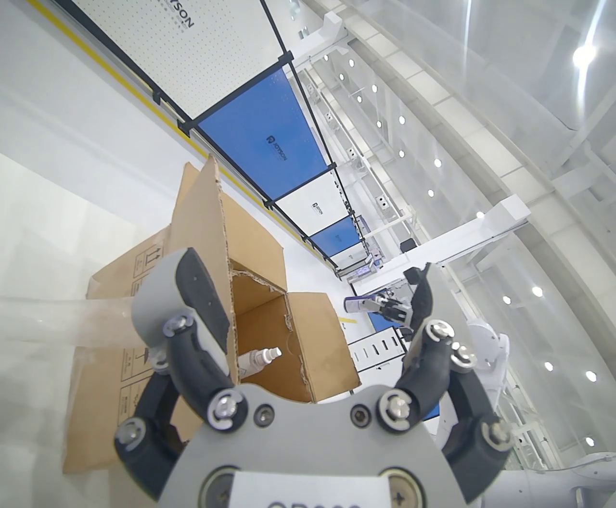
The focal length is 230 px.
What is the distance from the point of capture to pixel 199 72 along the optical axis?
1.750 meters

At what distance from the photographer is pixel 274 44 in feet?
5.738

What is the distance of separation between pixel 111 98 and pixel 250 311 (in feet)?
5.890

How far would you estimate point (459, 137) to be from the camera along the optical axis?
642.1cm

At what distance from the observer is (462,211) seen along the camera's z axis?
715.1 centimetres

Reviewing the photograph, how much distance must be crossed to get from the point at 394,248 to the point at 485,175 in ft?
11.114

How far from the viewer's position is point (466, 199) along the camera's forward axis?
7.104 m

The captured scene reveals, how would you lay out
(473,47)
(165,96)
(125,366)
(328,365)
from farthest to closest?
(473,47)
(165,96)
(328,365)
(125,366)

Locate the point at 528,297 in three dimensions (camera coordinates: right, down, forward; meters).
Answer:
(6.366, 1.282, 6.476)

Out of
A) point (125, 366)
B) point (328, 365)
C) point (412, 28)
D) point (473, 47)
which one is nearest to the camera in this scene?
point (125, 366)

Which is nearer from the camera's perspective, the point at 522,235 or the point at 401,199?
the point at 522,235

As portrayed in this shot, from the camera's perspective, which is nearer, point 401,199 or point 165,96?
point 165,96

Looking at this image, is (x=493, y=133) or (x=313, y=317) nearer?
(x=313, y=317)

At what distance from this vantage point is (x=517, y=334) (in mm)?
7161

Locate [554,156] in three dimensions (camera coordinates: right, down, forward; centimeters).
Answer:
(579.9, -235.7, 504.0)

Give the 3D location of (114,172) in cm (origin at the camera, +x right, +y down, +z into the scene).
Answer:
(-106.0, -43.3, 116.8)

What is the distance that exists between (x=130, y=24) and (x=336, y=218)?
3359 mm

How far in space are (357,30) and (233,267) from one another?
11.045 m

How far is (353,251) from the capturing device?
219.38 inches

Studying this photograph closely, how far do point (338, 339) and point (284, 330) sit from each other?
0.428 ft

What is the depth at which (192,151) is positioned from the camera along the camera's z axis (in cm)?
203.9

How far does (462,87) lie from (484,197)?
10.654 feet

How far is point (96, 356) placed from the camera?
0.768 ft
